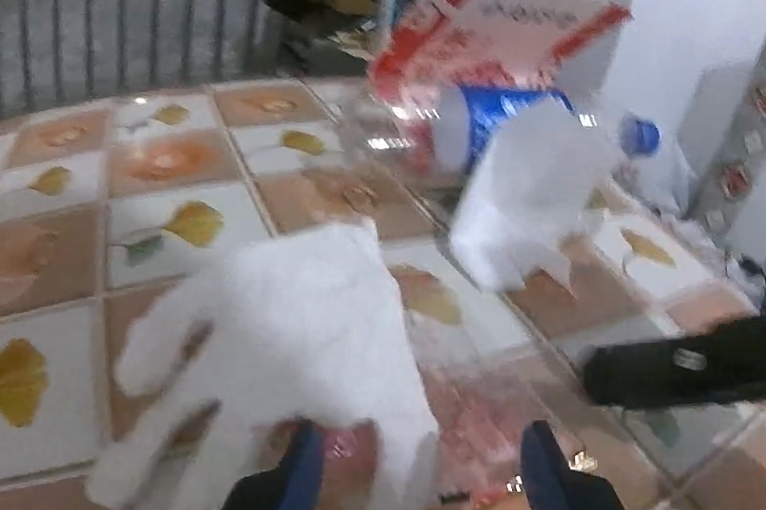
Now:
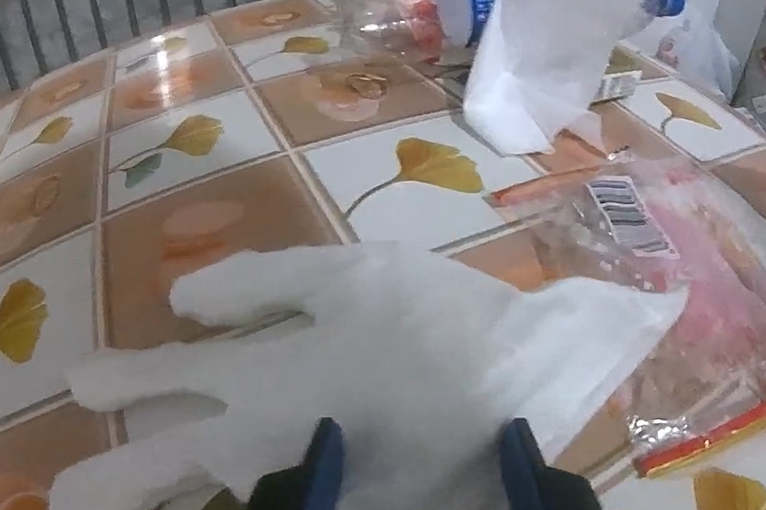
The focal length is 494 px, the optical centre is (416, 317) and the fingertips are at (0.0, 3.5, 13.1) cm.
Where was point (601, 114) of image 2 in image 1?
[571, 254]
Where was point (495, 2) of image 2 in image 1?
[491, 141]
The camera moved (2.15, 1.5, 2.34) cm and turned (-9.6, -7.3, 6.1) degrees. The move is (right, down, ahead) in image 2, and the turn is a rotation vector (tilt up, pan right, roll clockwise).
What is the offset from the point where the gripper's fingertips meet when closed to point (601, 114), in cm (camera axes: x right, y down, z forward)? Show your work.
Match in image 1: (571, 254)
Lens distortion: too large to triangulate
Depth by eye ≈ 26.5 cm
Right of the camera ≈ 11.2 cm
Down from the camera ≈ -12.3 cm
Offset = (right, down, depth) - fingertips = (11.2, -12.3, 26.5) - (0.0, 3.5, 13.1) = (11.2, -15.8, 13.4) cm
Between the fingers? no
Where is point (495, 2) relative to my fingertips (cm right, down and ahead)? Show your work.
Match in image 1: (491, 141)
Lens distortion: too large to triangulate
Depth by eye ≈ 21.9 cm
Right of the camera ≈ 4.2 cm
Down from the camera ≈ -16.6 cm
Offset = (right, down, depth) - fingertips = (4.2, -16.6, 21.9) - (0.0, 3.5, 13.1) = (4.2, -20.1, 8.8) cm
Between the fingers? no
